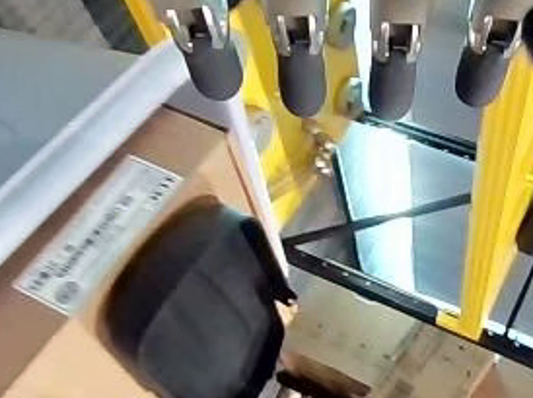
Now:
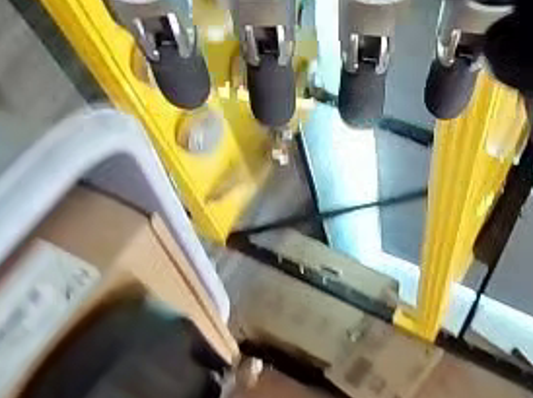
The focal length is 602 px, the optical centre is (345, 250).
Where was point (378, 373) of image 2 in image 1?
[418, 396]
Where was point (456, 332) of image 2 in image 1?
[500, 331]
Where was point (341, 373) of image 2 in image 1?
[381, 397]
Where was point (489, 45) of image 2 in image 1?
on the gripper
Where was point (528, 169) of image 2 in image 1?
out of view
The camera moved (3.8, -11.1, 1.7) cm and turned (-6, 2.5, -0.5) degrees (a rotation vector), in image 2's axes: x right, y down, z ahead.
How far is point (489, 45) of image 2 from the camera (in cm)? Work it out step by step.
Same point in image 1: it moves with the camera, so can't triangulate
Depth by eye ≈ 7.2 cm
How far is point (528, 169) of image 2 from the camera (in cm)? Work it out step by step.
Same point in image 1: out of view, so can't triangulate
Depth by eye ≈ 97.6 cm
